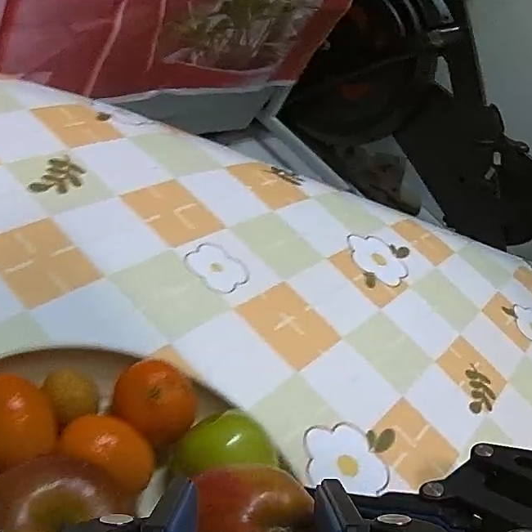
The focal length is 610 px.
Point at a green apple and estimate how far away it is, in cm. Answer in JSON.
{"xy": [225, 444], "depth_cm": 25.2}
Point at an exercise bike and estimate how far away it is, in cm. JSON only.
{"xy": [494, 125], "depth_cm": 107.8}
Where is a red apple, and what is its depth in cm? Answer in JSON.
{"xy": [49, 505], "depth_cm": 18.6}
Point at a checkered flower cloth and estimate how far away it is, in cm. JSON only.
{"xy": [102, 256], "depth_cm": 35.3}
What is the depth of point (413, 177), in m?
1.48
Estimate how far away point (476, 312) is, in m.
0.50
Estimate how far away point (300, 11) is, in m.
1.11
